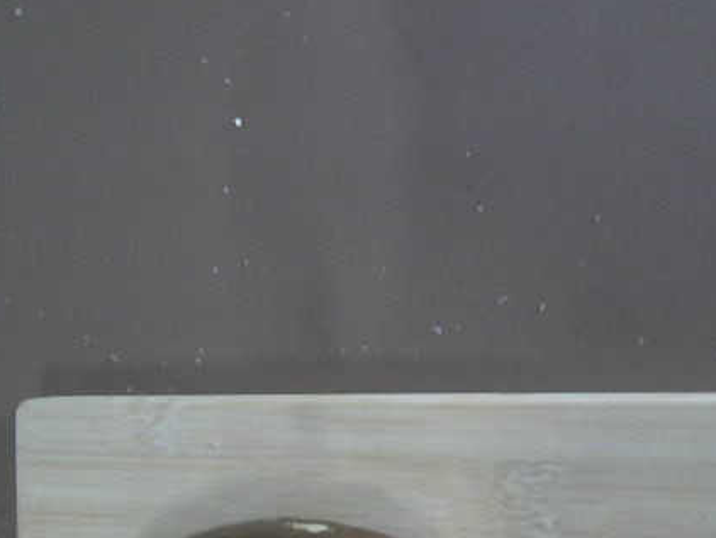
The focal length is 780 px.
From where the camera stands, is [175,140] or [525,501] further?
[175,140]

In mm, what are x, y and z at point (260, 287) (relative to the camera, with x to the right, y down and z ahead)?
(-31, 6, 252)

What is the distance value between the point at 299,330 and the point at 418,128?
7.2 centimetres

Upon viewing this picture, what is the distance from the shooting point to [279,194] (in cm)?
25.2

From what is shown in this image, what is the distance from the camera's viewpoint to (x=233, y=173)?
257 millimetres

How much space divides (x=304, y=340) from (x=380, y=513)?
0.059 m

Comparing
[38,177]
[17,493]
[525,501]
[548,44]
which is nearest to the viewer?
[525,501]

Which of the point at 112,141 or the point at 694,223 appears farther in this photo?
the point at 112,141

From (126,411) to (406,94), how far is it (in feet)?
0.427

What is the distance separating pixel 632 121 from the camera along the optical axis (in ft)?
0.731

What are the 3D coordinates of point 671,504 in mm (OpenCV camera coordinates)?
(82, 62, 198)

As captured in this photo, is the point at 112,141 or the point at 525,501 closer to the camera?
the point at 525,501

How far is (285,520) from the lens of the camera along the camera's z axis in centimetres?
22.4

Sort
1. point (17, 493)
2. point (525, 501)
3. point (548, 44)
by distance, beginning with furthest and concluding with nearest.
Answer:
point (17, 493) → point (548, 44) → point (525, 501)

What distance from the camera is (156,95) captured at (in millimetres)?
266

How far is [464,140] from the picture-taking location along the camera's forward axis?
23.6 cm

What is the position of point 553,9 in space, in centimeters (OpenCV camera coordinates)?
(5.7, -7.6, 23.1)

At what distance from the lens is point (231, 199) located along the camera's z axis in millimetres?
256

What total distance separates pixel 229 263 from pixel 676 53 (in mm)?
147

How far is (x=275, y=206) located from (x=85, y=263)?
70mm

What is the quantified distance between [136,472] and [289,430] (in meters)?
0.052

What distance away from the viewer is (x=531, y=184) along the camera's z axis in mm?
230

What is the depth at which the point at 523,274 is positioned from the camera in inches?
9.00
